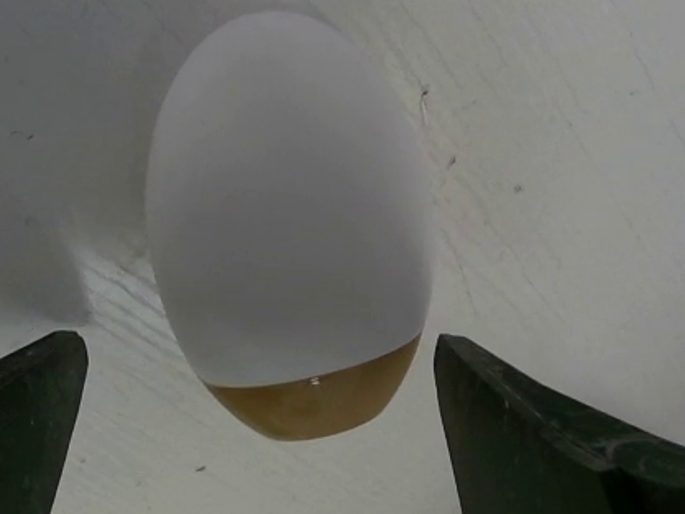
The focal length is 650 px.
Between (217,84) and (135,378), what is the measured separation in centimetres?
8.1

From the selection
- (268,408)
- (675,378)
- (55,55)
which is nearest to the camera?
(55,55)

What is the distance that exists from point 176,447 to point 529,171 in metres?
0.121

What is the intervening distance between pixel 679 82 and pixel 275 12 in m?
0.100

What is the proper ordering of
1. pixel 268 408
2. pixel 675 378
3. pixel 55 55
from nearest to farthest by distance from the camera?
pixel 55 55, pixel 268 408, pixel 675 378

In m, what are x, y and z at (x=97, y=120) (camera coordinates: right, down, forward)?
(-0.051, -0.029, 0.131)

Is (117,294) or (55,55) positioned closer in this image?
(55,55)

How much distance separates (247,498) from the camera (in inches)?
7.76

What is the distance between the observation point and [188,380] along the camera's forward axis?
17.0cm

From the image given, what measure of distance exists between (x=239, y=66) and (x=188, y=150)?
0.065 feet

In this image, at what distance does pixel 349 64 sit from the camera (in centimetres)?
13.6

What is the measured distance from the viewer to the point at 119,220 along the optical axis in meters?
0.143

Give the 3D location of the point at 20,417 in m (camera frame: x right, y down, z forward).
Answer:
(-0.058, 0.029, 0.109)

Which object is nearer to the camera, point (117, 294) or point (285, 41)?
point (285, 41)

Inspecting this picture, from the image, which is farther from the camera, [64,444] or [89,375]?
[89,375]

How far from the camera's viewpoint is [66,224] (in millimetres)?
140

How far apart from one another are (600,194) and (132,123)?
11.9 cm

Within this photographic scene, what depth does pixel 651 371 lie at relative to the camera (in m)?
0.213

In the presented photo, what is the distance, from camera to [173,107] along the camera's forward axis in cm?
13.2

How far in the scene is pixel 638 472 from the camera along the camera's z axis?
72 mm

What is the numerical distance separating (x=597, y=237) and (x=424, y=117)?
6.4cm

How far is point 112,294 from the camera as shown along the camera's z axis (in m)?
0.152

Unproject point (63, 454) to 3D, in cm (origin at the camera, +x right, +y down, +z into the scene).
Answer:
(-5.9, 4.2, 13.1)
